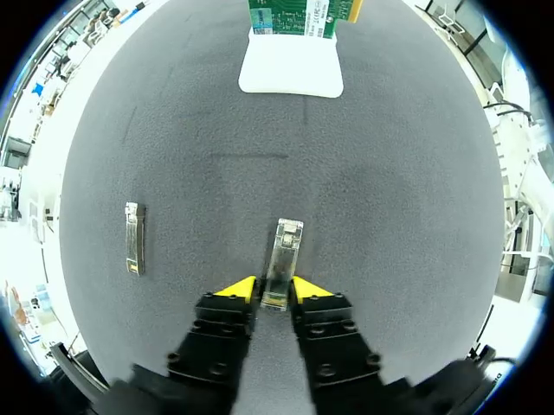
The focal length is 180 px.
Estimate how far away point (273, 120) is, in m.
0.114
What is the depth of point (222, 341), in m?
0.061
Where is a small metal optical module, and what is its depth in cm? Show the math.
Pixel: (280, 258)
Edges: (270, 261), (295, 266)
Apparent span = √((295 − 270)² + (266 − 261)²) = 25 px
Real span ≈ 1.5 cm
Distance = focal length × real span ÷ apparent span = 180 × 1.5 ÷ 25 = 10.8 cm
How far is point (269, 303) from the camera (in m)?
0.104
